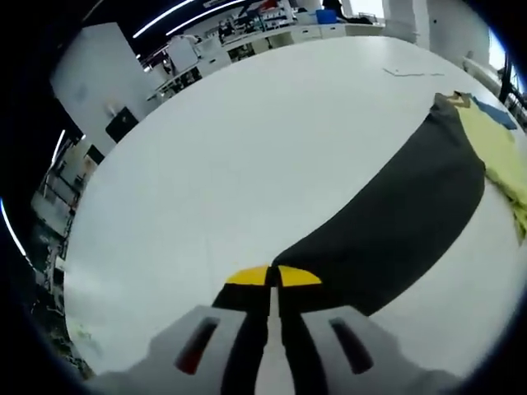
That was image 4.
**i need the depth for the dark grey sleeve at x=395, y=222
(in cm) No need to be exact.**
Estimated at 12 cm.

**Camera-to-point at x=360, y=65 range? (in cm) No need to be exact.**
It's roughly 33 cm from the lens.

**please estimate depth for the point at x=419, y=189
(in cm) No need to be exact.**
Roughly 13 cm.

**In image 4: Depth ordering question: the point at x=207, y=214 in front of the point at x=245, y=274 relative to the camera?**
No

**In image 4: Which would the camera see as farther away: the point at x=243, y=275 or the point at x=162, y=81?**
Farther: the point at x=162, y=81

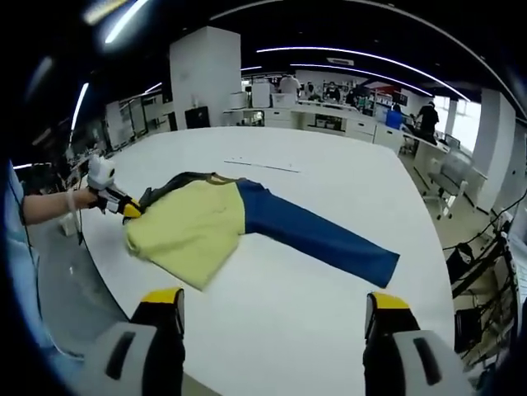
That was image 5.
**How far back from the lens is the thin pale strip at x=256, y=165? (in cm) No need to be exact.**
58 cm.

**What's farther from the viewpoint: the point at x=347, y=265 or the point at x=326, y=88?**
The point at x=326, y=88 is further away.

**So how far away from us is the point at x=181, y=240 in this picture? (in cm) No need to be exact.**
It's 32 cm away.

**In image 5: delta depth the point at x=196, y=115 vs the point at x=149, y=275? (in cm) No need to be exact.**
208 cm.

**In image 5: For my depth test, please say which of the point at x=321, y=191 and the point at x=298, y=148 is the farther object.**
The point at x=298, y=148 is deeper.

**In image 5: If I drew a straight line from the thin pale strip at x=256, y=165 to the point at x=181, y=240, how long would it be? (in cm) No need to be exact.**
37 cm or so.

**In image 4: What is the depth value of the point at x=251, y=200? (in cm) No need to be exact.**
Roughly 19 cm.

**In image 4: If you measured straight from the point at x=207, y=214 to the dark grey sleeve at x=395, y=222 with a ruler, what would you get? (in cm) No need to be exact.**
That's roughly 20 cm.

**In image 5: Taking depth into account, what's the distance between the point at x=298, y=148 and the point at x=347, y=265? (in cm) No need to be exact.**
Roughly 58 cm.

